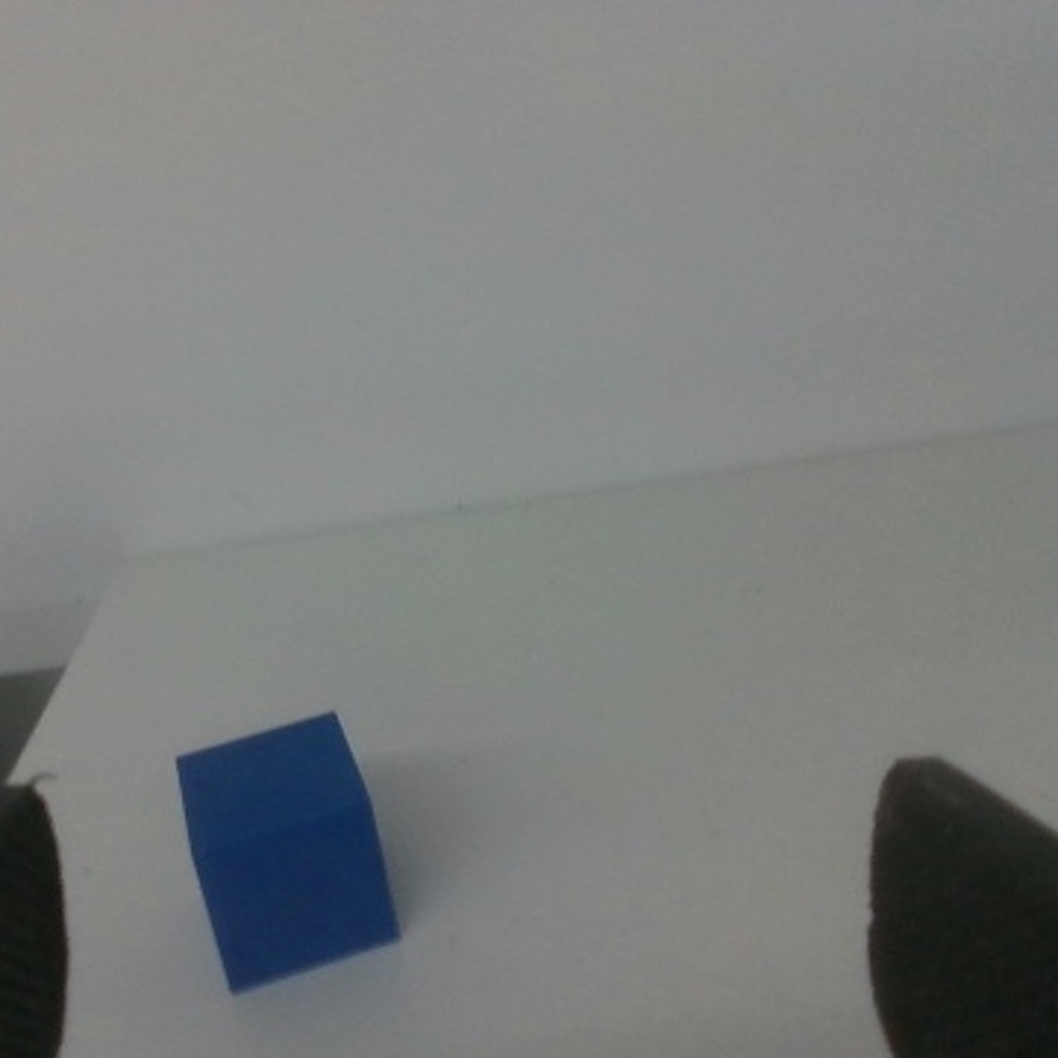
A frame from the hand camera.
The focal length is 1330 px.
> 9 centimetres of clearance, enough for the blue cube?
yes
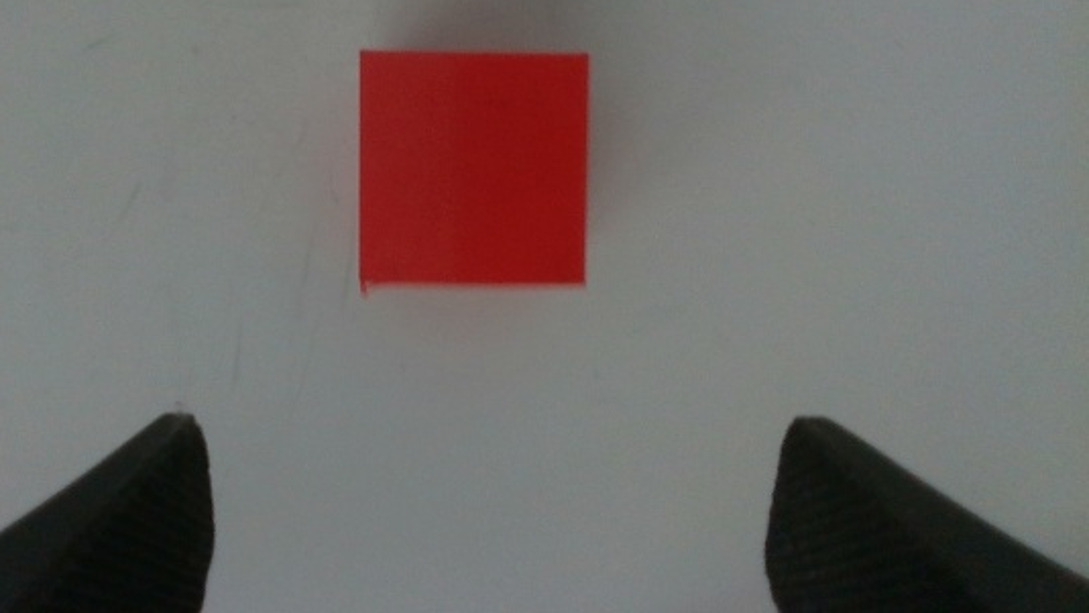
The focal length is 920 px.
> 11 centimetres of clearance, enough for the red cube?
yes
